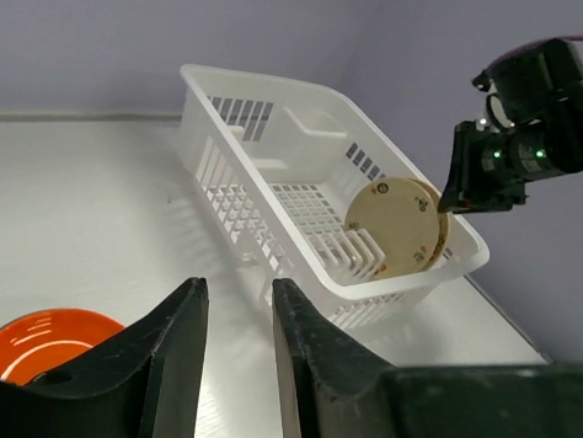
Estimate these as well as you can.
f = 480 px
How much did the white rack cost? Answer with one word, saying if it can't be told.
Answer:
Unknown
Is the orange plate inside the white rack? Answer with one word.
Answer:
No
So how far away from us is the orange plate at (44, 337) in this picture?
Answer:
around 42.6 cm
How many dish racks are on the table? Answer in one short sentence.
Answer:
There is one dish rack on the table.
